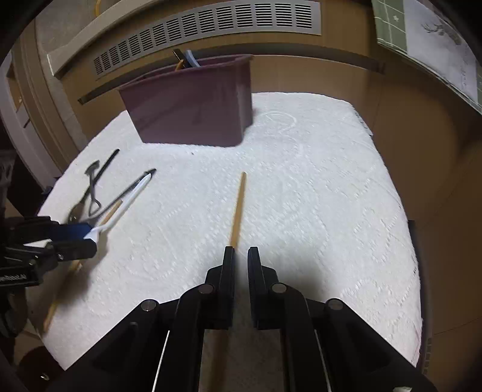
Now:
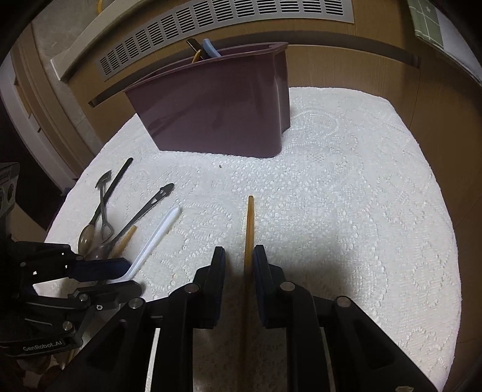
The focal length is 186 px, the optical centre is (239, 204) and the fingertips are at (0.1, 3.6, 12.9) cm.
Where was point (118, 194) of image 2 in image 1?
[106, 178]
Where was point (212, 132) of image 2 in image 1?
[189, 128]
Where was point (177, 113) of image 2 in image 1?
[161, 111]
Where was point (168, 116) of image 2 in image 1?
[153, 113]
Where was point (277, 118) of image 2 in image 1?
[238, 116]
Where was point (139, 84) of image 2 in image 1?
[129, 86]
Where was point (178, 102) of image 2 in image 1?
[162, 102]
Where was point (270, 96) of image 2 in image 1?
[235, 100]
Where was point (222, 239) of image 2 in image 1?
[190, 204]
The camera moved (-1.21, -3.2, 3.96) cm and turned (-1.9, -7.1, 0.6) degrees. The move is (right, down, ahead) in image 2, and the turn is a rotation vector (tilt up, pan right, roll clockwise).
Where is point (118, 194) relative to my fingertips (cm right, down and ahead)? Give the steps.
In image 1: (106, 178)
Lens distortion: too large to triangulate
Estimated depth ≈ 20.4 cm
Right of the camera ≈ -15.7 cm
Down from the camera ≈ -1.3 cm
From the fingertips = (right, down, depth) - fingertips = (-15.7, -1.3, 20.4) - (0.1, 3.6, 12.9) = (-15.8, -4.9, 7.5) cm
Between the fingers? no
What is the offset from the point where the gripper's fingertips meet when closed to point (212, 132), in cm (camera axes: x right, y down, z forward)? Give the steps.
In image 1: (189, 128)
Lens distortion: too large to triangulate
Estimated depth ≈ 17.6 cm
Right of the camera ≈ -2.8 cm
Down from the camera ≈ -7.3 cm
From the fingertips = (right, down, depth) - fingertips = (-2.8, -7.3, 17.6) - (0.1, 3.6, 12.9) = (-2.9, -10.9, 4.7) cm
Between the fingers? no
